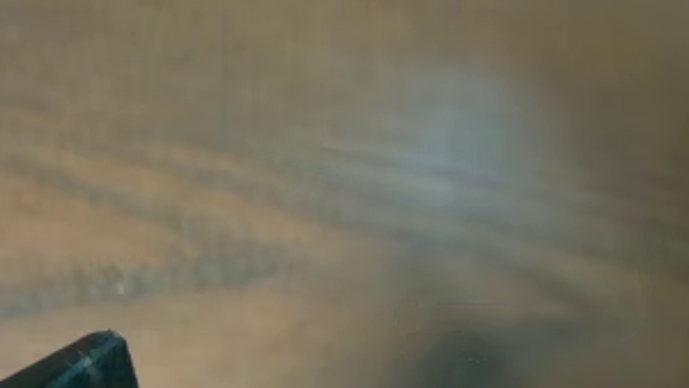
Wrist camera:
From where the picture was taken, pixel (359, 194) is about 8.4 in away.
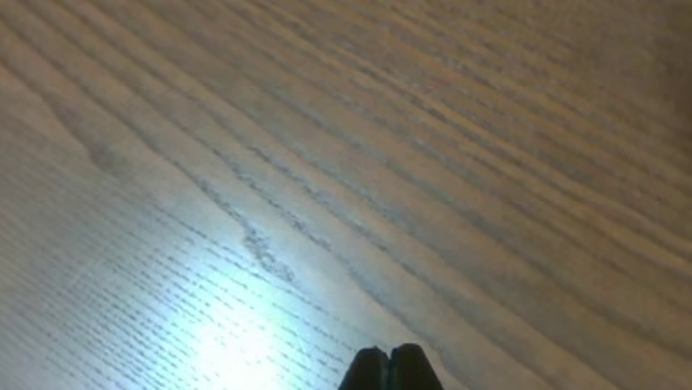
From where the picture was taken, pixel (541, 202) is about 8.3 in away.
